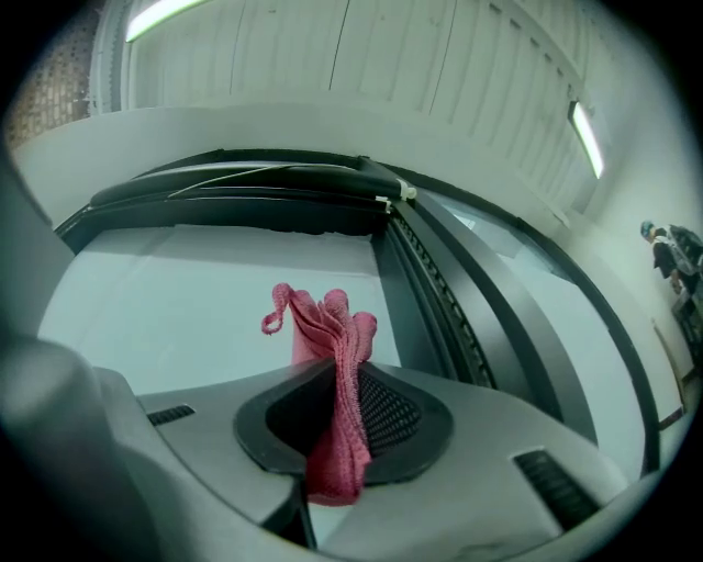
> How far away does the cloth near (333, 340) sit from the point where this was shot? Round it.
11 cm.
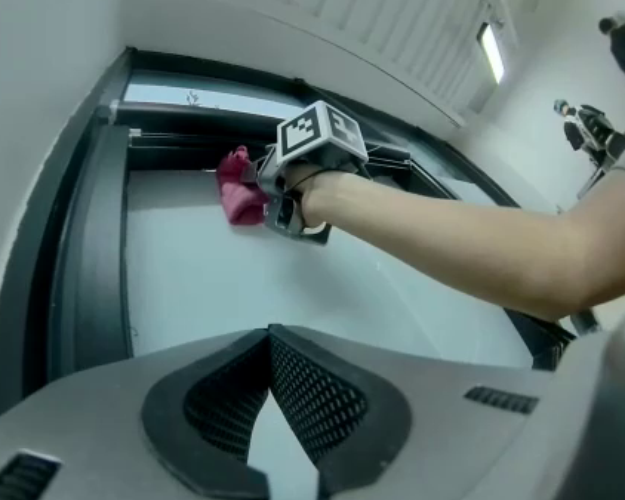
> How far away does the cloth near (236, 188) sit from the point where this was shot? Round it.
32 cm.
